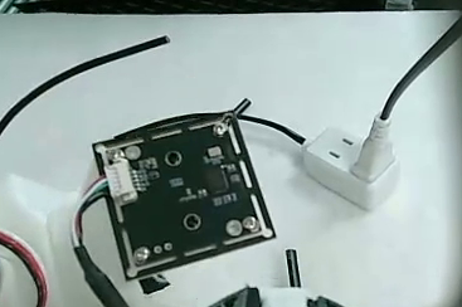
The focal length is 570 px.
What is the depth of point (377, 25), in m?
0.412
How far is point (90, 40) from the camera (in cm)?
43.0
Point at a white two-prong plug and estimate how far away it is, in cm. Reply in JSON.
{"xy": [358, 169], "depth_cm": 30.7}
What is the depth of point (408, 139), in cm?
34.4
